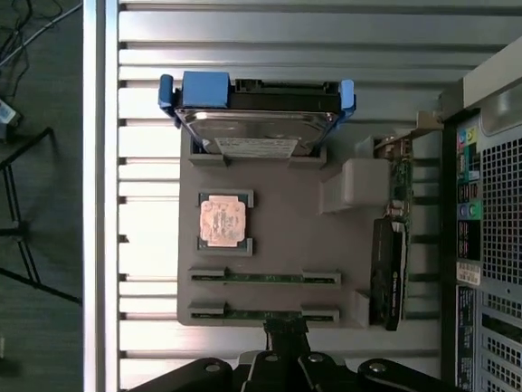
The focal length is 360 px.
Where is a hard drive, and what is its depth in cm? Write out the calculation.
Location: (243, 118)
Endpoints: (164, 111), (342, 121)
Size in pixels = sqrt((342 - 164)^2 + (121 - 111)^2) = 178 px
Real size: about 11.2 cm
Depth = focal length * real size / size in pixels = 360 * 11.2 / 178 = 22.7 cm
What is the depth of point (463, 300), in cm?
34.9
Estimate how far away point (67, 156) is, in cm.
117.8
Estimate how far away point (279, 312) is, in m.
0.356
